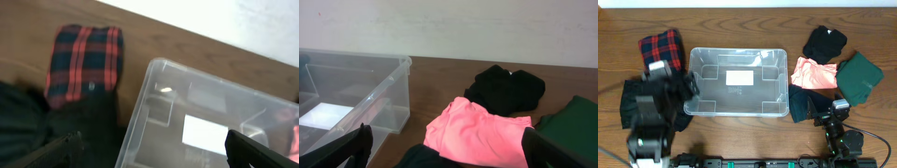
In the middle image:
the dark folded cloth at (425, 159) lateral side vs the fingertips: left
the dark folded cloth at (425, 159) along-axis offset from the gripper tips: 3.6 in
